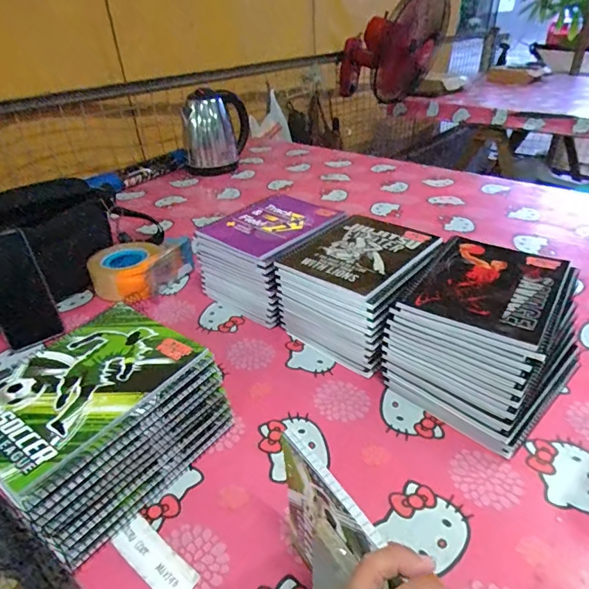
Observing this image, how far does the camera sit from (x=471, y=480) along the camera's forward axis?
0.436 meters

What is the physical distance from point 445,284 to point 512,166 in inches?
81.97

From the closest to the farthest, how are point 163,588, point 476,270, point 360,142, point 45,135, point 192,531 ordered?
point 163,588 → point 192,531 → point 476,270 → point 45,135 → point 360,142

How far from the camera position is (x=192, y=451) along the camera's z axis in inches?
18.19

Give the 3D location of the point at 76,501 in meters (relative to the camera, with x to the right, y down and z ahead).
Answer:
(-0.179, 0.170, 0.360)

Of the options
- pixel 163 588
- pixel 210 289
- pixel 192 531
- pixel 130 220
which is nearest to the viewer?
pixel 163 588

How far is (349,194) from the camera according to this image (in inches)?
43.17

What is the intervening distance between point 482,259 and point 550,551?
1.073 ft

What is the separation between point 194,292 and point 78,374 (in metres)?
0.326

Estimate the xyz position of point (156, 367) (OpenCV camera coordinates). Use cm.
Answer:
(-13.7, 7.2, 43.6)

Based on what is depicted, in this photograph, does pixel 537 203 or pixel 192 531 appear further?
pixel 537 203

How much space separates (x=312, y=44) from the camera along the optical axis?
198.6cm

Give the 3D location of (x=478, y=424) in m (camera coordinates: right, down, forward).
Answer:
(0.196, 0.138, 0.467)

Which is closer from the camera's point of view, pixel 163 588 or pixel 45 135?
pixel 163 588

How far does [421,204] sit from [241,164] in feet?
1.886

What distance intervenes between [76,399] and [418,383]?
363mm

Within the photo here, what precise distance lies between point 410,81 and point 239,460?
70.02 inches

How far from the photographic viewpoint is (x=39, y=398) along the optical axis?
0.402 meters

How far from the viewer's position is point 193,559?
15.17 inches

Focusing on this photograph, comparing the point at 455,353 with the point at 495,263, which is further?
the point at 495,263

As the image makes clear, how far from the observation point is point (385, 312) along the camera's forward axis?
0.513 m

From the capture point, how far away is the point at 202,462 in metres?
0.467

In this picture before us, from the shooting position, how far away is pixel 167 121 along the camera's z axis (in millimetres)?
1433
